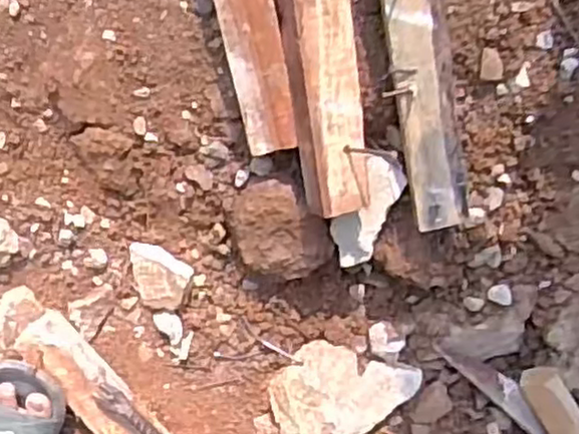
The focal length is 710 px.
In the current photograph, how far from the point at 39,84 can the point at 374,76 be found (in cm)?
35.7

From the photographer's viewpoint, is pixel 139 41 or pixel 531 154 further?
pixel 531 154

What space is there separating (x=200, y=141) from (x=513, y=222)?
1.230ft

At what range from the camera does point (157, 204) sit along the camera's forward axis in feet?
2.669

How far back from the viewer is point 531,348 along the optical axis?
0.984 m

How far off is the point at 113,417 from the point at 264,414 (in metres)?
0.202

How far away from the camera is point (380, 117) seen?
0.784 m

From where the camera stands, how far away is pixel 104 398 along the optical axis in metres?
0.787

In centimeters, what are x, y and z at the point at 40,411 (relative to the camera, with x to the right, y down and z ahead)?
(-28.1, 21.9, 75.7)

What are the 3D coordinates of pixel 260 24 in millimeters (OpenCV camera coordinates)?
(-32, -186, 716)

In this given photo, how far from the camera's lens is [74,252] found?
83.0 centimetres

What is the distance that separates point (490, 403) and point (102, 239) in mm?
565

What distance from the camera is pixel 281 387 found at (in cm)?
88.0

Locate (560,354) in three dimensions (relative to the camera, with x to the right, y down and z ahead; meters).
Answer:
(0.342, 0.180, 0.961)

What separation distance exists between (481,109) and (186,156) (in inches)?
12.49

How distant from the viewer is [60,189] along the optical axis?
0.813 metres

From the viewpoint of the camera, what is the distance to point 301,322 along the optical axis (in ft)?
2.980

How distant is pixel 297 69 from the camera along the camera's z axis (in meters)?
0.709

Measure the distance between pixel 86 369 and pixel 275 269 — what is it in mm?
248
